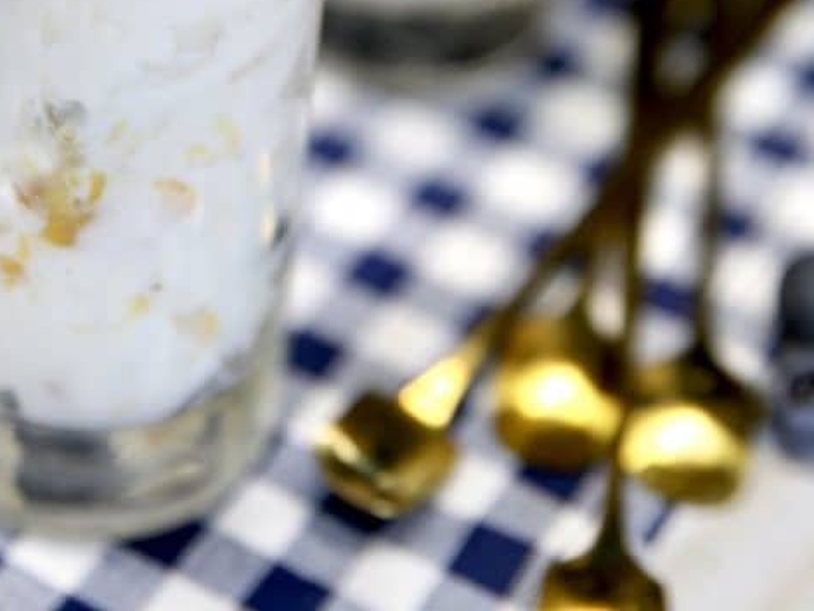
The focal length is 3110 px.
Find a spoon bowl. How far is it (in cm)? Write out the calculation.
Pixel: (558, 392)
Opposite edges: (555, 315), (560, 471)
Span in the image = sqrt((560 - 555)^2 + (471 - 315)^2) = 156 px
True span: about 2.3 cm
Distance = focal length * true span / span in the image = 3110 * 2.3 / 156 = 45.9 cm
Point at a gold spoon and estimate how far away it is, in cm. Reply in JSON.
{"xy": [430, 404], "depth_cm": 45.0}
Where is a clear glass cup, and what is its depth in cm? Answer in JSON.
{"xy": [87, 182], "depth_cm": 39.5}
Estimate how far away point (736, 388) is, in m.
0.45
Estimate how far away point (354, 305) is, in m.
0.48
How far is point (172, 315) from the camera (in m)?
0.41
